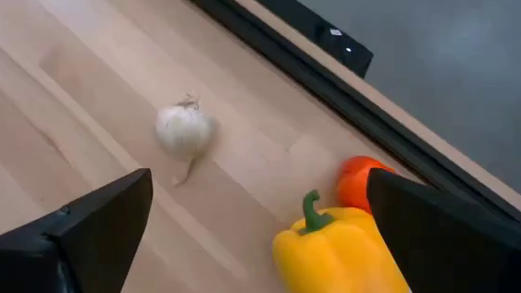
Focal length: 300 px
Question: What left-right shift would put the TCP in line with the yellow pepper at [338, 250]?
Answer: 0.054 m right

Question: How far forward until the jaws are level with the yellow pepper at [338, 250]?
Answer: 0.049 m

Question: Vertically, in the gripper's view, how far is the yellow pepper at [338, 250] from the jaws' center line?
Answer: 0.072 m down

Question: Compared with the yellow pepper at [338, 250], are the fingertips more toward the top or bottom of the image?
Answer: top

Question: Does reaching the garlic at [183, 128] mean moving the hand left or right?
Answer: left

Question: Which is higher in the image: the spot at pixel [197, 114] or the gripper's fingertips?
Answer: the spot at pixel [197, 114]

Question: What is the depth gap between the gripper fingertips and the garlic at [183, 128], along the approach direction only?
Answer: 0.120 m

